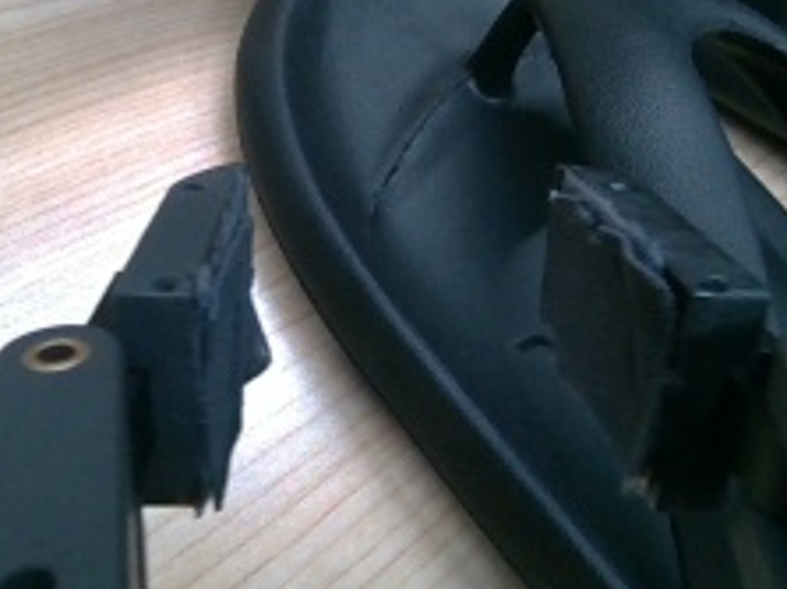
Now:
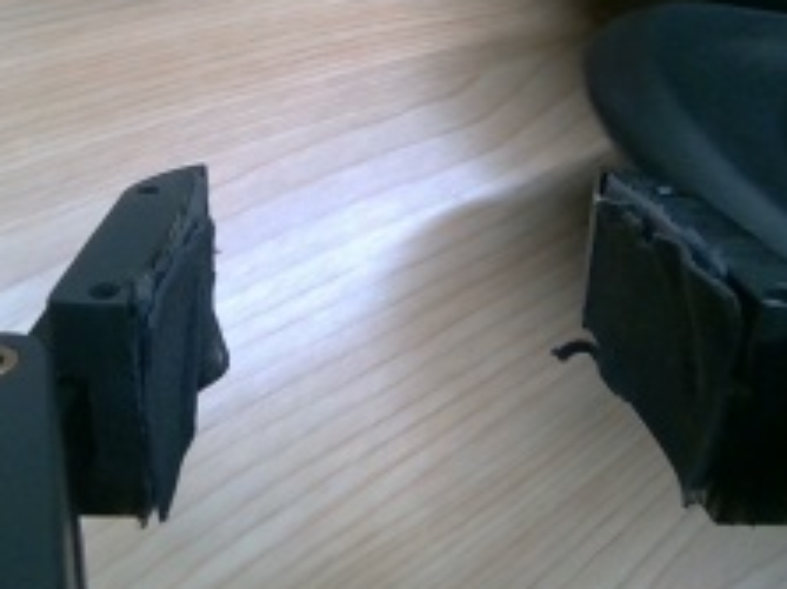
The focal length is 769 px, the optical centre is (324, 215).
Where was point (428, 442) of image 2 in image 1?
out of view
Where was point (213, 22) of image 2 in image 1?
[36, 167]
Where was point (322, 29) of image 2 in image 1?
[169, 153]
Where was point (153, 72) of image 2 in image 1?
out of view
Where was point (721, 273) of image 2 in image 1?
on the gripper
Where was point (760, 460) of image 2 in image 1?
on the gripper
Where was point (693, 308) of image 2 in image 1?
on the gripper
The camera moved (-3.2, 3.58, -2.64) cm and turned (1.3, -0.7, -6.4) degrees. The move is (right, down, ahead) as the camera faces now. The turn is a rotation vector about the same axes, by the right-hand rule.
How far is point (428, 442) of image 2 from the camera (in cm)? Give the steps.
In image 1: out of view, so can't triangulate
Depth by eye ~ 16.3 cm
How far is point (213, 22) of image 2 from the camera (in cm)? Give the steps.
In image 1: (36, 167)
Lens distortion: small
Without the rotation = (36, 167) rotated by (-1.3, 0.7, 6.4) degrees = (53, 154)
Shift in x = 53 - 213 = -160 px
Pixels from centre = 53 - 324 = -271 px
Depth = (focal length * move right - pixels from centre * move ahead) / shift = (769 * (-3.2) - (-271) * (-2.64)) / (-160) = (-2460.8 - 715.44) / (-160) = -3176.24 / (-160) = 19.9 cm
